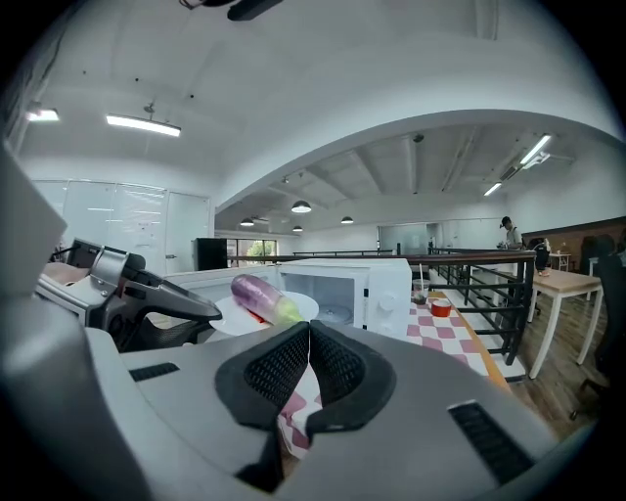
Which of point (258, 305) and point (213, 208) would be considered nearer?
point (258, 305)

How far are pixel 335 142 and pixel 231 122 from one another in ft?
8.031

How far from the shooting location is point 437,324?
42.2cm

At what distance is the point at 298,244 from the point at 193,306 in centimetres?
675.7

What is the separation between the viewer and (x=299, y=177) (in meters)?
4.269

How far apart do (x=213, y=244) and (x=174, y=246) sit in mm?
1799

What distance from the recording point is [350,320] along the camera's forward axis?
0.477 meters

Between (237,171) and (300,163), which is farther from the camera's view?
(237,171)

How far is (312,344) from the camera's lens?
94 millimetres

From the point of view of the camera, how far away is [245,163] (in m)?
2.385

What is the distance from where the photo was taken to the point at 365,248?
18.375 ft

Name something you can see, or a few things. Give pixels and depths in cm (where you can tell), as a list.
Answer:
- black railing (489, 283)
- eggplant (258, 297): 19.0 cm
- small red-and-white pot (442, 307): 47.5 cm
- microwave (342, 290): 66.9 cm

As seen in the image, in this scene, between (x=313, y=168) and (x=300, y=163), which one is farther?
(x=313, y=168)

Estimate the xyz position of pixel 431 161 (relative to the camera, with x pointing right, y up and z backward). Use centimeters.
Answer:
(325.3, 232.8, -301.6)

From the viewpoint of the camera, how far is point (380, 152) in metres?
3.230

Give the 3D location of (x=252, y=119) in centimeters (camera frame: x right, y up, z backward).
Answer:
(-119.2, 258.5, -231.3)

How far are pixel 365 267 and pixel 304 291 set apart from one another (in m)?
0.410

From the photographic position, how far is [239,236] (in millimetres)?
5538
